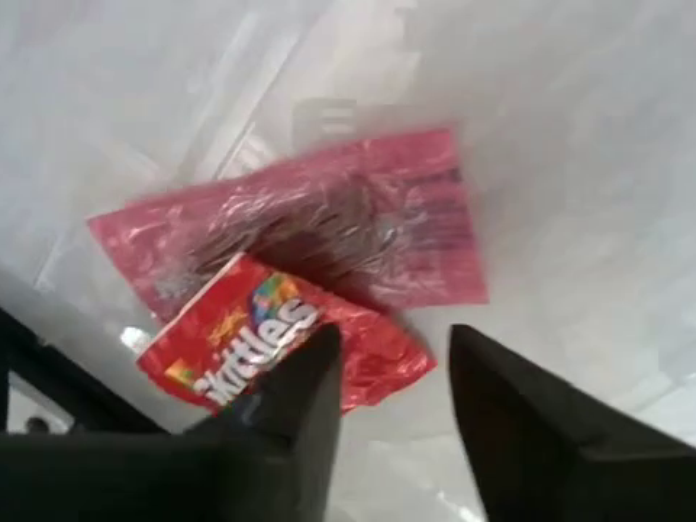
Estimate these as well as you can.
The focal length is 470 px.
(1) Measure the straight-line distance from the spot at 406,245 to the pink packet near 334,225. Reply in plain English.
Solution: Straight-line distance, the spot at 406,245 to the pink packet near 334,225: 2.1 cm.
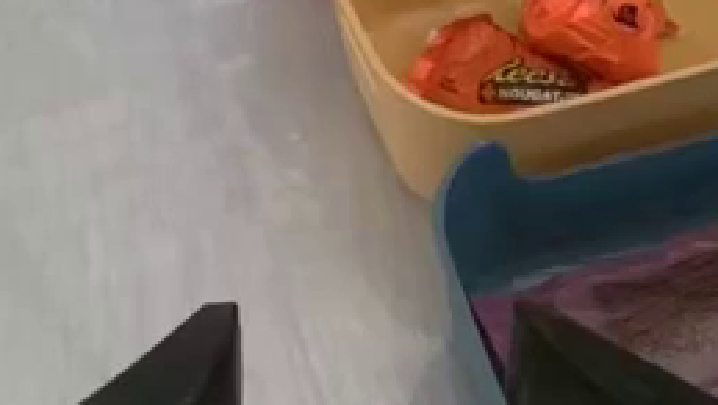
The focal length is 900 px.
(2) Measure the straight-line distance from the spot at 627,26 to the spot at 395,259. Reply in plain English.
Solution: Straight-line distance, the spot at 627,26 to the spot at 395,259: 9.3 cm.
